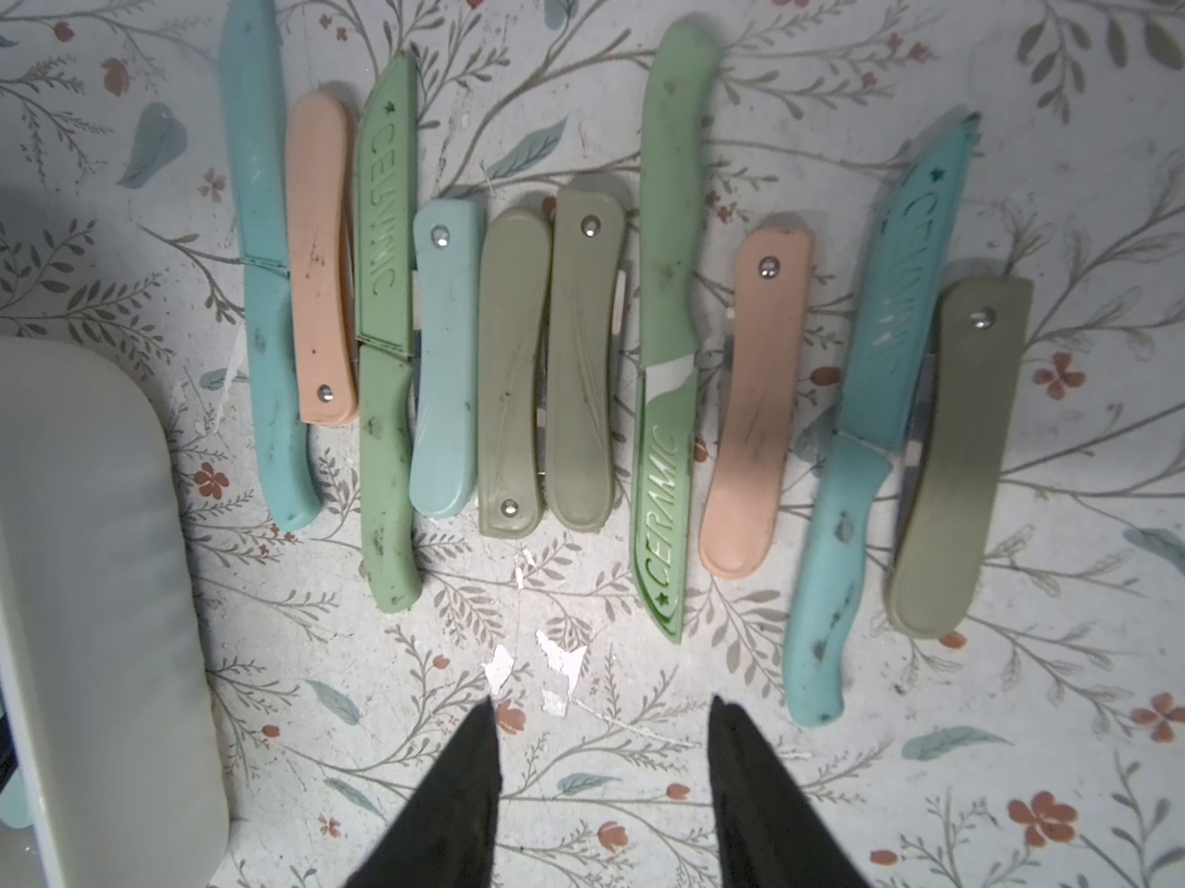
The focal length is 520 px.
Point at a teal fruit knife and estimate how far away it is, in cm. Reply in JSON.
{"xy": [887, 341], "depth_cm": 14.9}
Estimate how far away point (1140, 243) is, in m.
0.14
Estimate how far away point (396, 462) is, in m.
0.18
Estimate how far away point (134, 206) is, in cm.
19.0
